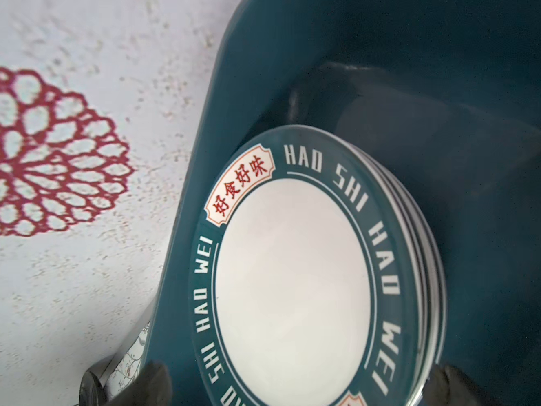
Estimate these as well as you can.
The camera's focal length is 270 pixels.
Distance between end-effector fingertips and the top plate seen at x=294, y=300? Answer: Estimated at 0.073 m.
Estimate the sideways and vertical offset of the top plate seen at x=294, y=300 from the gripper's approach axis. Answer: Go 0.005 m left and 0.026 m down.
